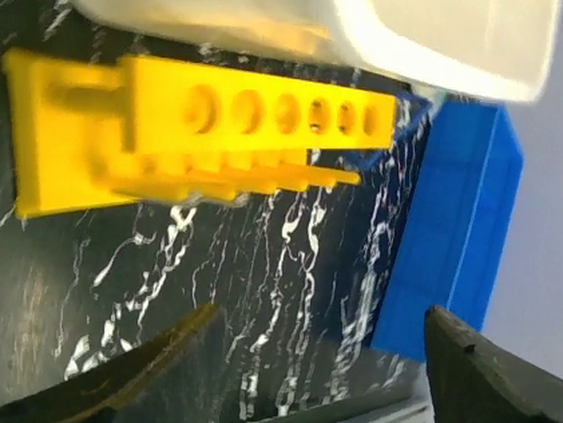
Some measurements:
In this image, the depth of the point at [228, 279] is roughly 41.0 centimetres.
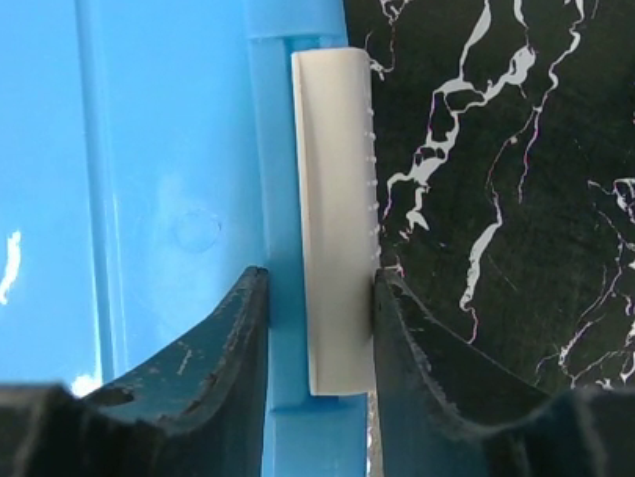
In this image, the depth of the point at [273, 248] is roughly 14.5 centimetres.
